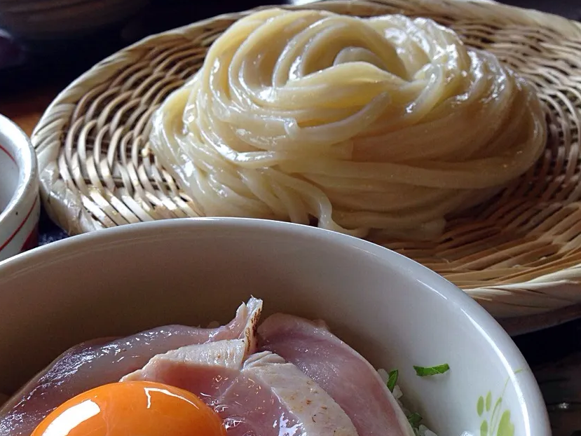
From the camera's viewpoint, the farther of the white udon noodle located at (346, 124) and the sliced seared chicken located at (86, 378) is the white udon noodle.
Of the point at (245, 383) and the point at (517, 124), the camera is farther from the point at (517, 124).
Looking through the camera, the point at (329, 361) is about 232 millimeters away.
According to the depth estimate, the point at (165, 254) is 239 millimeters from the camera.
